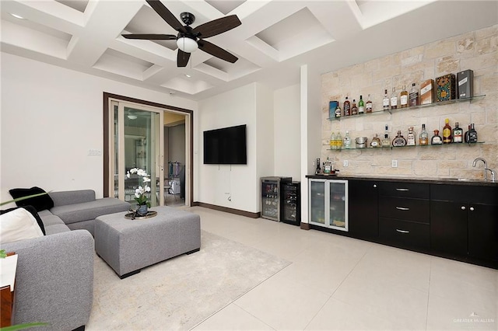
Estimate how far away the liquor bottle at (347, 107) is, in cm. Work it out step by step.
Edges: (346, 96), (346, 116)
Physical size ~ 33.5 cm
Apparent size = 116 - 96 = 20 px
Focal length ~ 220 px
Distance = focal length * physical size / apparent size = 220 * 33.5 / 20 = 368.5 cm
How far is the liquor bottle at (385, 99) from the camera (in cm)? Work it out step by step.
Edges: (386, 89), (385, 110)
Physical size ~ 32.5 cm
Apparent size = sqrt((386 - 385)**2 + (110 - 89)**2) = 21 px
Distance = focal length * physical size / apparent size = 220 * 32.5 / 21 = 340.5 cm
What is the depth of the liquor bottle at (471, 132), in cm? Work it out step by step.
Edges: (471, 123), (471, 143)
Physical size ~ 24.7 cm
Apparent size = 143 - 123 = 20 px
Distance = focal length * physical size / apparent size = 220 * 24.7 / 20 = 271.7 cm
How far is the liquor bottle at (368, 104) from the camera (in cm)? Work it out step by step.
Edges: (368, 94), (368, 113)
Physical size ~ 30.6 cm
Apparent size = 113 - 94 = 19 px
Distance = focal length * physical size / apparent size = 220 * 30.6 / 19 = 354.3 cm
